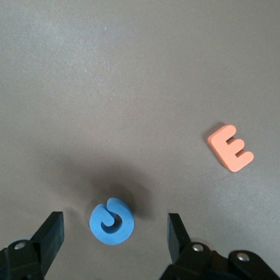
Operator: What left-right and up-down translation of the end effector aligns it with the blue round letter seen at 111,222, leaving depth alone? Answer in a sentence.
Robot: In the wrist camera view, aligning the jaws with the blue round letter seen at 111,222 takes a move of 0.003 m to the left and 0.004 m up.
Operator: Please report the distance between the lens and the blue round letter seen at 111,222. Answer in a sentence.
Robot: The blue round letter seen at 111,222 has a depth from the camera of 0.164 m.
